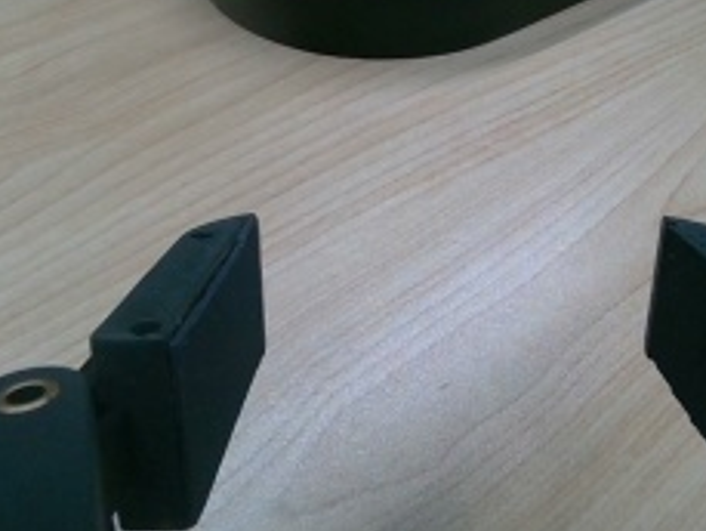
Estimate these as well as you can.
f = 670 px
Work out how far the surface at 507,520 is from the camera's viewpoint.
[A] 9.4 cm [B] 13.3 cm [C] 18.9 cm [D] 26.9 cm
B
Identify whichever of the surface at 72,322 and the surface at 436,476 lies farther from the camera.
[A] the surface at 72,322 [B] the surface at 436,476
A
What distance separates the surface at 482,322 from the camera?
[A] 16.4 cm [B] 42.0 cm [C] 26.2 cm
A
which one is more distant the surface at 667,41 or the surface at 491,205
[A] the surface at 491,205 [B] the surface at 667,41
B
